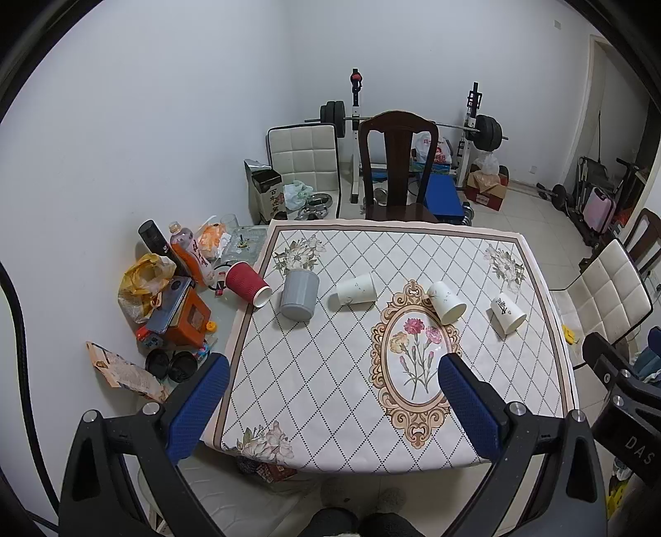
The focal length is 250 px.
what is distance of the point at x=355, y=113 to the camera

1708 millimeters

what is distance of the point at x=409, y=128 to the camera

1060 millimeters

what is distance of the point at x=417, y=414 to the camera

438 millimeters

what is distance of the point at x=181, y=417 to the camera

69 millimeters

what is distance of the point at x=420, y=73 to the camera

1454 millimeters

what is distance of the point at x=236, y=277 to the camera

599 millimeters

